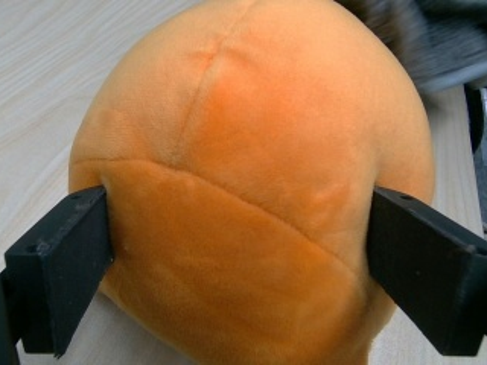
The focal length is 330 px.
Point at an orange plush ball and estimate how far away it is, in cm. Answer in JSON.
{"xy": [248, 189], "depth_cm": 7.6}
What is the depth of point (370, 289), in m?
0.086
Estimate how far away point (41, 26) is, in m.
0.277
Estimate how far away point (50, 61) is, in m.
0.246
